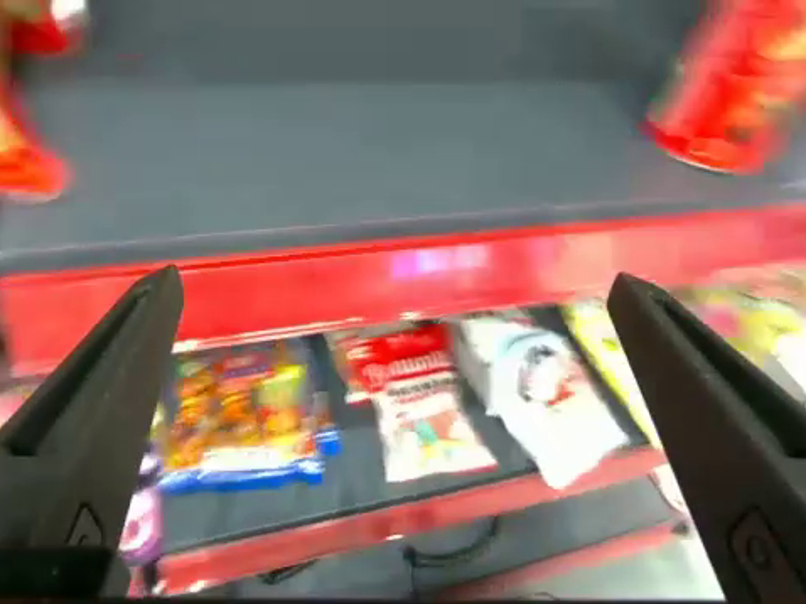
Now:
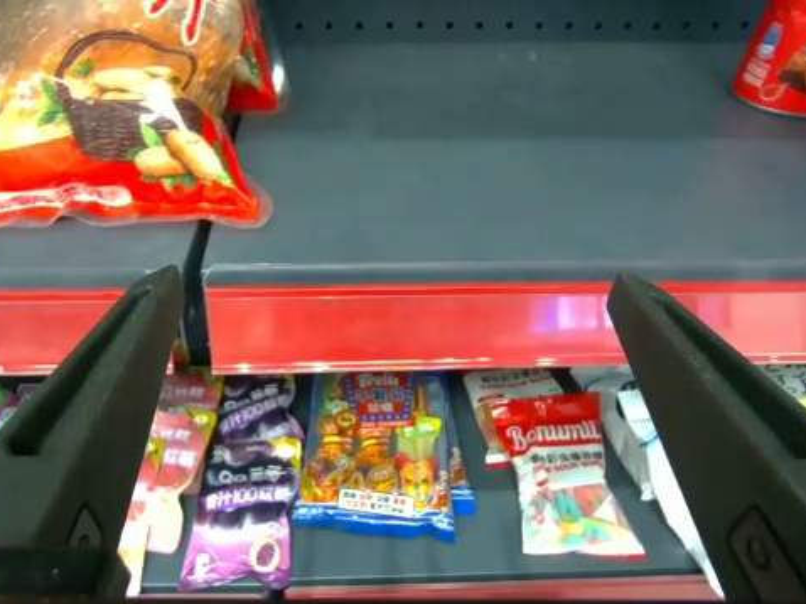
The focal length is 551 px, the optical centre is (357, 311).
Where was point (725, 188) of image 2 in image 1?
[541, 131]
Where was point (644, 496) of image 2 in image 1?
[489, 412]
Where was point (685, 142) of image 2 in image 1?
[505, 85]
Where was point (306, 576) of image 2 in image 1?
[177, 542]
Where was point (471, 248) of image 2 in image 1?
[301, 209]
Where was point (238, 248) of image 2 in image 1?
[28, 228]
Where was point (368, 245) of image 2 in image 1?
[187, 213]
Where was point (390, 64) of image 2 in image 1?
out of view
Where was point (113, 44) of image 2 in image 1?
out of view
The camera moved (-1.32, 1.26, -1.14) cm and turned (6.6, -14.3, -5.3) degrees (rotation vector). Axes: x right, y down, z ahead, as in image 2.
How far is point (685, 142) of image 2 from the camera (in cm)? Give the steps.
Same point in image 1: (505, 85)
Lens distortion: small
Corrected for the turn = (505, 85) rotated by (-6.6, 14.3, 5.3) degrees = (676, 158)
Shift in y = 158 − 142 = 16 px
Pixels from centre = 158 − 311 = -153 px
Depth = (focal length × move down − pixels from centre × move ahead) / shift = (551 × 1.26 − (-153) × (-1.14)) / 16 = (694.26 − 174.42) / 16 = 519.84 / 16 = 32.5 cm
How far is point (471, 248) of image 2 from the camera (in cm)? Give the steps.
Same point in image 1: (301, 209)
Lens distortion: small
Corrected for the turn = (301, 209) rotated by (-6.6, 14.3, 5.3) degrees = (446, 275)
Shift in y = 275 − 248 = 27 px
Pixels from centre = 275 − 311 = -36 px
Depth = (focal length × move down − pixels from centre × move ahead) / shift = (551 × 1.26 − (-36) × (-1.14)) / 27 = (694.26 − 41.04) / 27 = 653.22 / 27 = 24.2 cm
